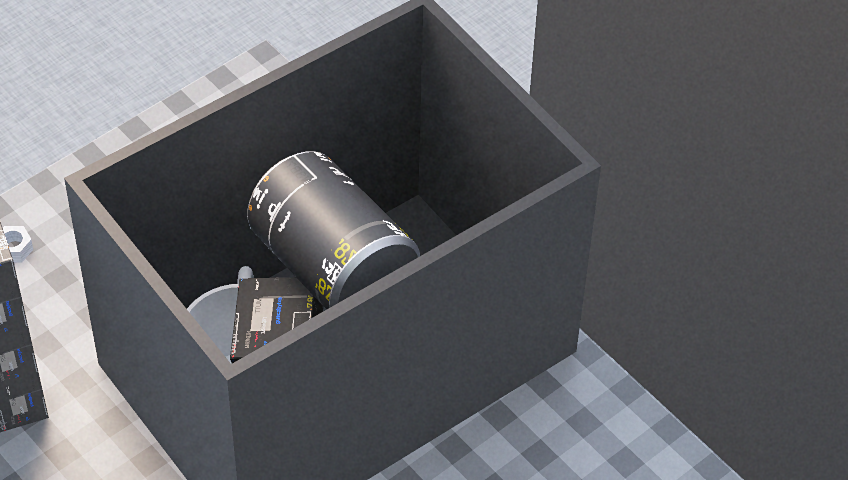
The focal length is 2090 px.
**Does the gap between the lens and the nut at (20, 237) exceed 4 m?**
No

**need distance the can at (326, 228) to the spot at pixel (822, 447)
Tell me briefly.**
0.85 m

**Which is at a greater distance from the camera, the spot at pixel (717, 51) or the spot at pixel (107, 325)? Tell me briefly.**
The spot at pixel (717, 51) is deeper.

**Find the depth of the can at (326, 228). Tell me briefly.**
Looks like 1.39 m.

